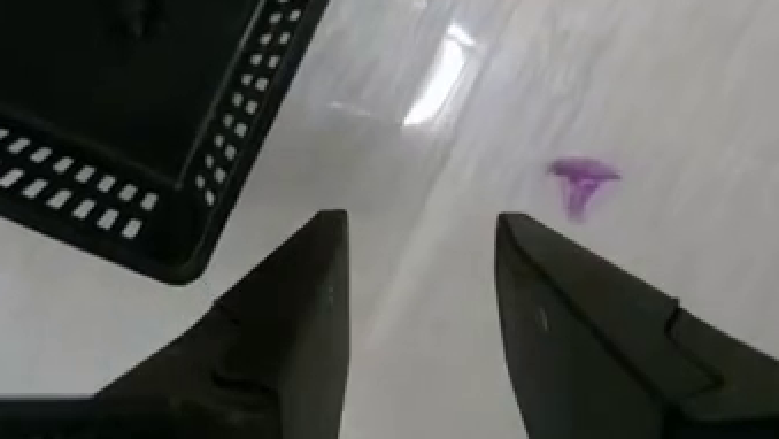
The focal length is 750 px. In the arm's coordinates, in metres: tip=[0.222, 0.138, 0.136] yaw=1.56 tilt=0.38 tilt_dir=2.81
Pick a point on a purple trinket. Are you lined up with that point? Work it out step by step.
Purple trinket: at (587, 180)
Where the gripper would land: (337, 176)
Offset right in the image ≈ 0.089 m
Offset up in the image ≈ -0.003 m
Image right, in the arm's axes = (cos(yaw), sin(yaw)) = (cos(1.56), sin(1.56)) = (0.011, 1.000)
Image up, in the arm's axes = (-sin(yaw), cos(yaw)) = (-1.000, 0.011)
Move = offset right × image right + offset up × image up = 0.089 × (0.011, 1.000) + (-0.003) × (-1.000, 0.011) = (0.004, 0.089) m
New position = tip + move = (0.222, 0.138) + (0.004, 0.089) = (0.226, 0.227) m
Distance to move = √(0.004² + 0.089²) = 0.089 m
Lined up (within 0.02 m)? 0.089 ≥ 0.02, so no
